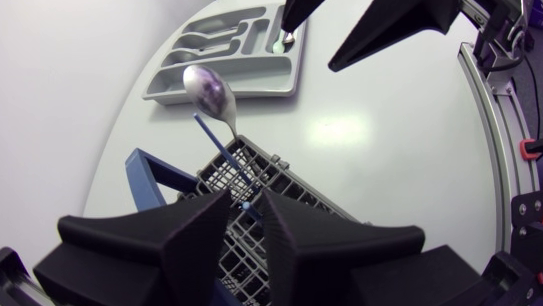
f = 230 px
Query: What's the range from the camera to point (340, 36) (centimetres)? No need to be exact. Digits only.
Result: 41
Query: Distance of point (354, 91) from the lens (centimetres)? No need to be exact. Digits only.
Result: 34
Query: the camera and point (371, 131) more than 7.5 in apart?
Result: Yes.
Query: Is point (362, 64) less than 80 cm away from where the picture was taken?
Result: Yes.
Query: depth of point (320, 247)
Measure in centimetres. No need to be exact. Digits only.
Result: 4
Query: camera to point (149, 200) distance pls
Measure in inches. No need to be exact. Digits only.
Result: 5
